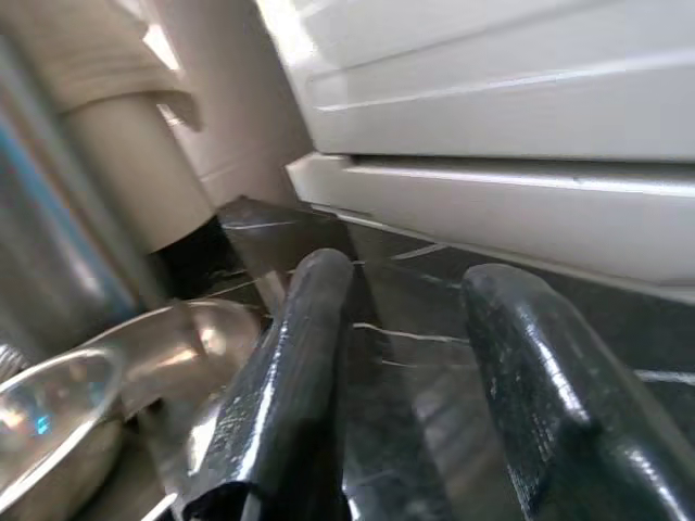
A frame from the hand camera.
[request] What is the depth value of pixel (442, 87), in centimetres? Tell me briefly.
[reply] Pixel (442, 87) lies at roughly 29.6 centimetres from the camera.
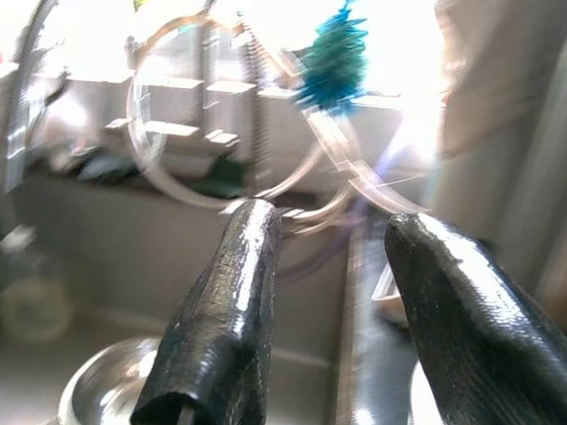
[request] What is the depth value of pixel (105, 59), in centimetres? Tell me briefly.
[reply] Pixel (105, 59) lies at roughly 53.1 centimetres from the camera.
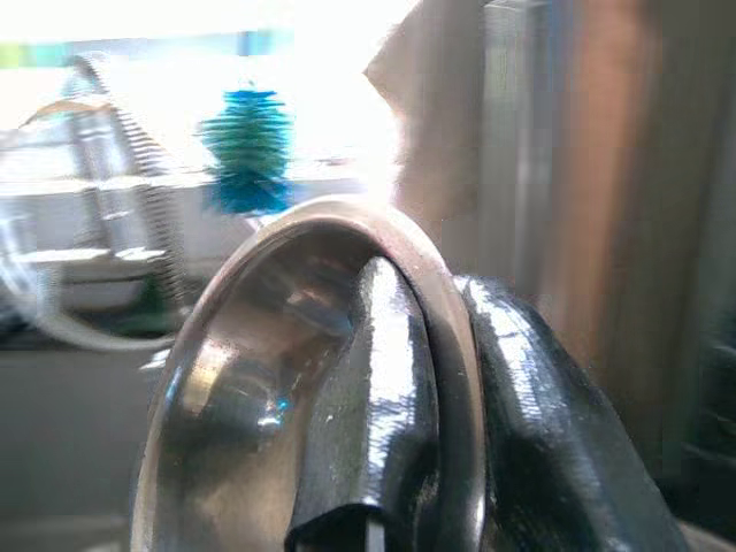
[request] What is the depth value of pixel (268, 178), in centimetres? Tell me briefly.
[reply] Pixel (268, 178) lies at roughly 30.6 centimetres from the camera.
